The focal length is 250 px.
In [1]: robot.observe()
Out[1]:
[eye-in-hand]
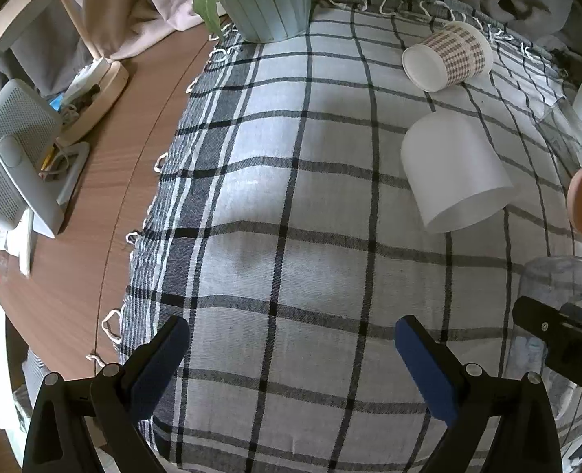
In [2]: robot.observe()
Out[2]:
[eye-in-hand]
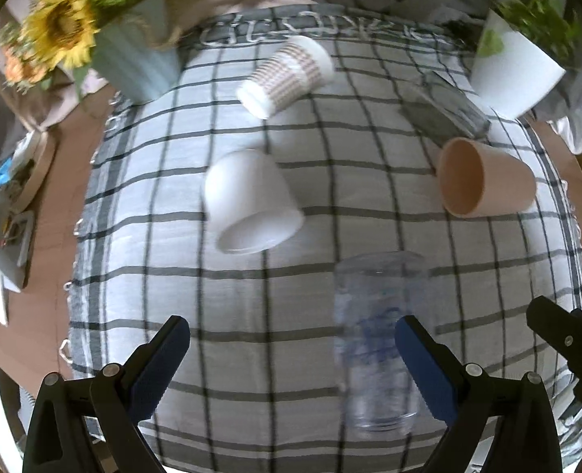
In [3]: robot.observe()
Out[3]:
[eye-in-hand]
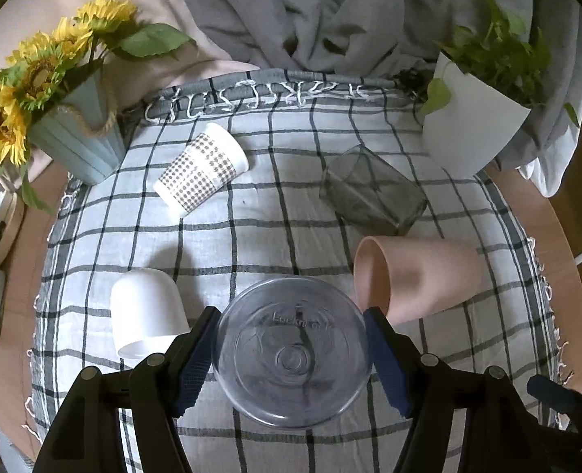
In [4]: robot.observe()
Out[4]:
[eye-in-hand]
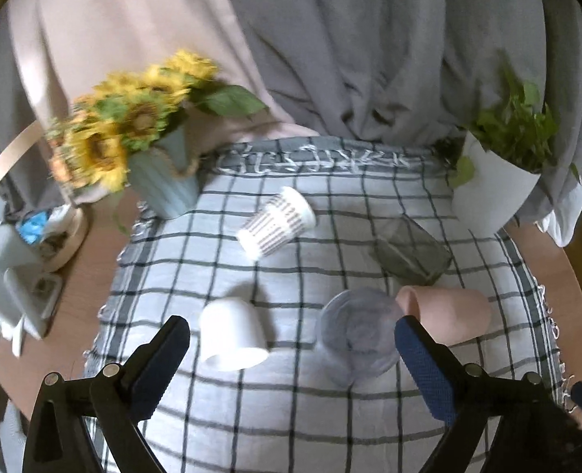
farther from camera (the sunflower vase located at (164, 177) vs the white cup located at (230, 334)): sunflower vase
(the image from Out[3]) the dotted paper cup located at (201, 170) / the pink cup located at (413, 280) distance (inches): 8.4
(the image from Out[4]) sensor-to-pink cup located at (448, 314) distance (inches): 8.1
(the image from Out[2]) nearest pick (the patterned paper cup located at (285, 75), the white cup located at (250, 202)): white cup
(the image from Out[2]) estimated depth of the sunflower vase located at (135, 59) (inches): 8.3
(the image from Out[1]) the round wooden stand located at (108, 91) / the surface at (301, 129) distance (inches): 12.7
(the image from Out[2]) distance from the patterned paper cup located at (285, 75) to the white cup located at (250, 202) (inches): 6.1
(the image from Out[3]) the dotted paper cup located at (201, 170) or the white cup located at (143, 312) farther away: dotted paper cup
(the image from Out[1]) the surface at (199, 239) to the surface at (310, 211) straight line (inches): 3.4
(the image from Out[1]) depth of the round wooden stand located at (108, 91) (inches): 10.1
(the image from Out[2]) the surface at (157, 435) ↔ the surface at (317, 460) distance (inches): 6.1
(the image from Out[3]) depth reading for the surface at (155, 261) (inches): 9.4
